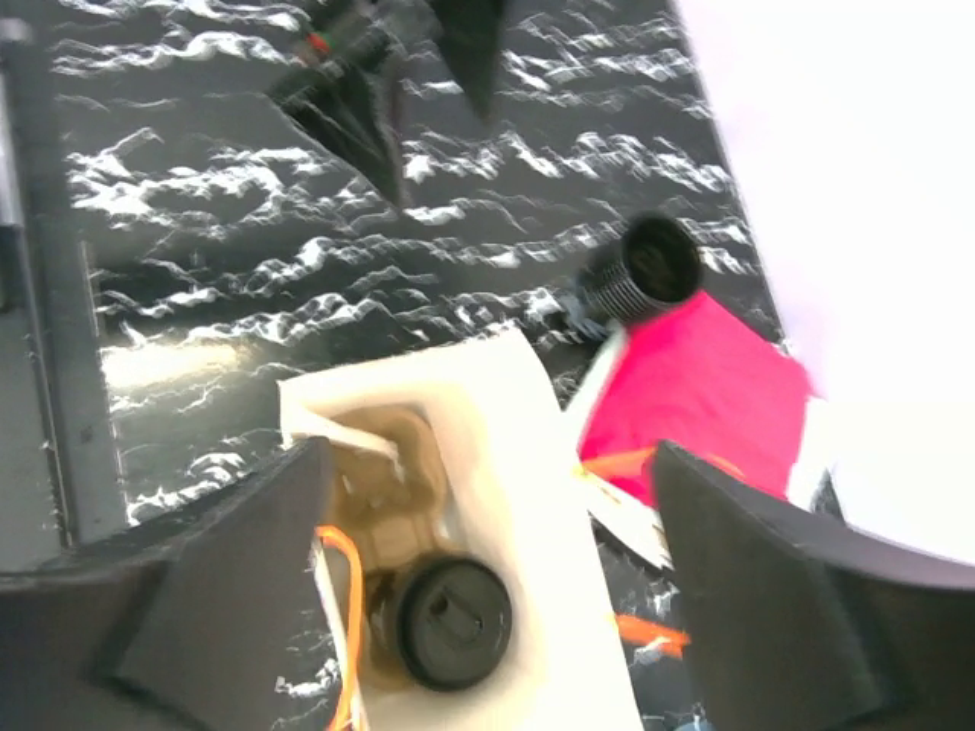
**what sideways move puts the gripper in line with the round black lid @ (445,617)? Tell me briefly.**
Maybe 29 millimeters left.

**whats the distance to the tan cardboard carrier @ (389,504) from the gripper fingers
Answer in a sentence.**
I'd put it at 370 millimeters.

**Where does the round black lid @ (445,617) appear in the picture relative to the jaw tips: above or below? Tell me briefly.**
In the picture, the round black lid @ (445,617) is below the jaw tips.

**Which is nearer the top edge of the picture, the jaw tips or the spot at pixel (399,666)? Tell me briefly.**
The jaw tips are nearer the top of the picture than the spot at pixel (399,666).

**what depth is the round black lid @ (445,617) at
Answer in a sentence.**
It's roughly 389 millimeters from the lens.

